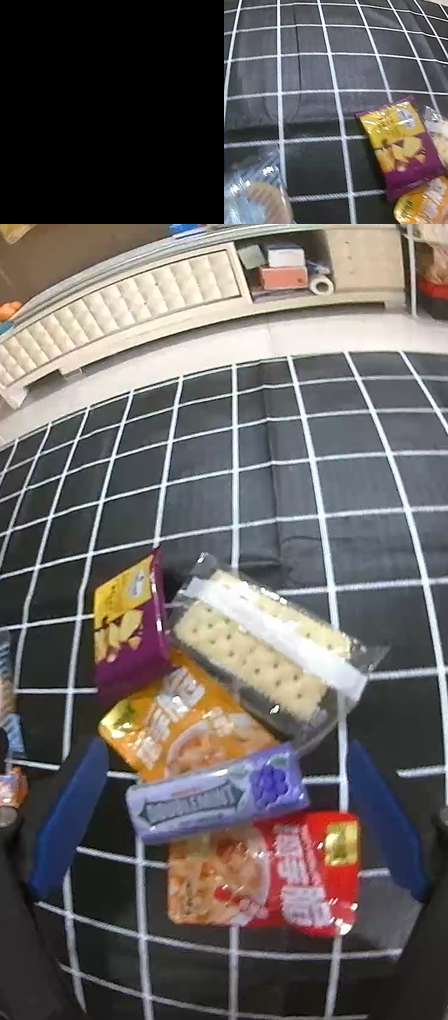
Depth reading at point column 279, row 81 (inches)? 8.2 inches
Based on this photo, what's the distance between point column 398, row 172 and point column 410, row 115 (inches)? 2.0 inches
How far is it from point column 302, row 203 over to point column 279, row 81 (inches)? 4.4 inches
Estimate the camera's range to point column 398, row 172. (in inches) 6.6 inches
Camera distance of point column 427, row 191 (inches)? 6.7 inches
